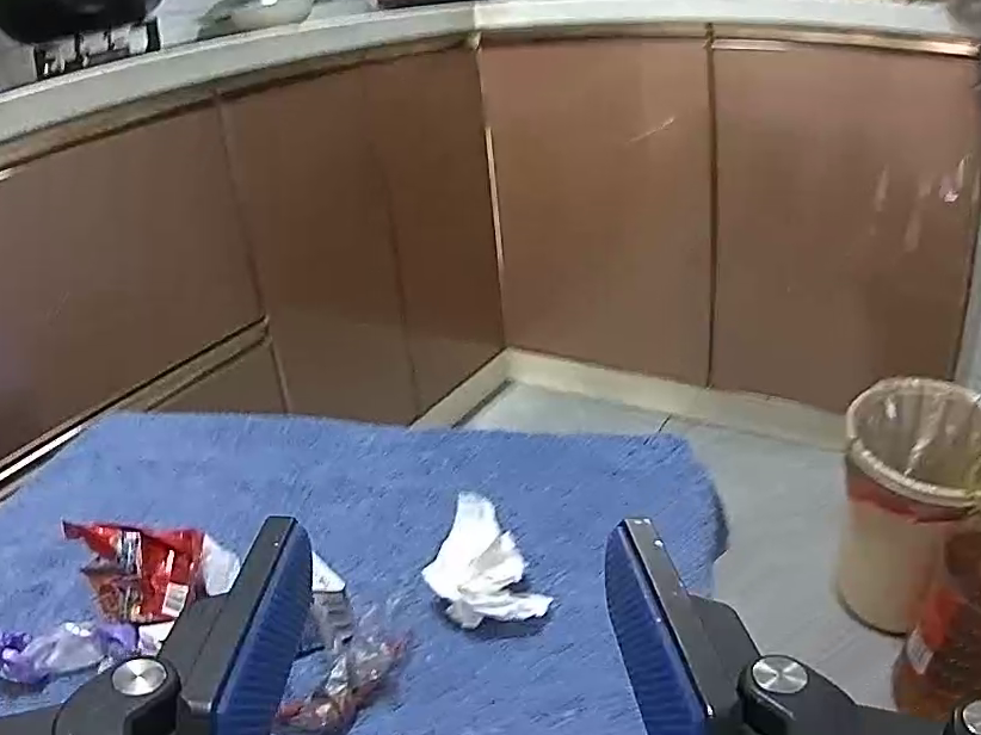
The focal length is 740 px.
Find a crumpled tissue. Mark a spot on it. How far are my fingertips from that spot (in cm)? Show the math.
Where the fingertips would meet: pixel (465, 552), depth ≈ 12.9 cm
Crumpled tissue: pixel (480, 570), depth ≈ 41.2 cm
Forward = object depth - fingertip depth = 41.2 - 12.9 = 28.3 cm
Right of the fingertips ≈ 1.1 cm
Down from the fingertips ≈ 9.1 cm
Straight-line distance = √(forward² + right² + down²) = √(28.3² + 1.1² + 9.1²) = 29.7 cm
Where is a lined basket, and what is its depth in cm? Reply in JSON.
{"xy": [925, 508], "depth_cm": 71.9}
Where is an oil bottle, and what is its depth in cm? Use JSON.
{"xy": [967, 623], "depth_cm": 62.3}
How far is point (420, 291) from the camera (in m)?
1.289
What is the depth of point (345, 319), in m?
1.143
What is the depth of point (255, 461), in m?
0.601
